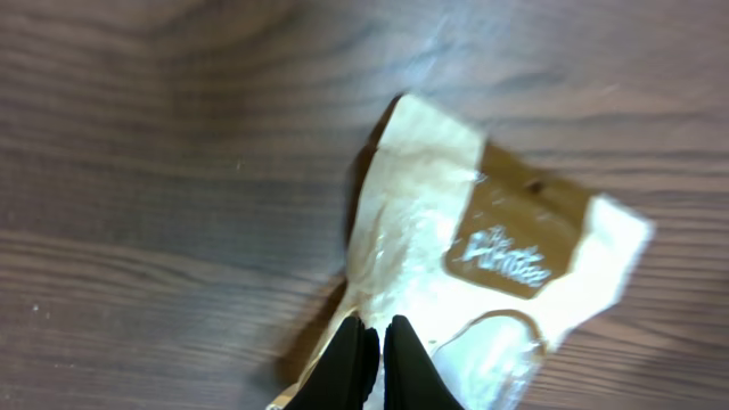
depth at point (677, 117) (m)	0.177
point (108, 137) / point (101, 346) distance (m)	0.117
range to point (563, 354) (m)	0.225
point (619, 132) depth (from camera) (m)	0.177
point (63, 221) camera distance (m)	0.171
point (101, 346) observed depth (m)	0.198
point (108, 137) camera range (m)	0.160
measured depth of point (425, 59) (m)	0.159
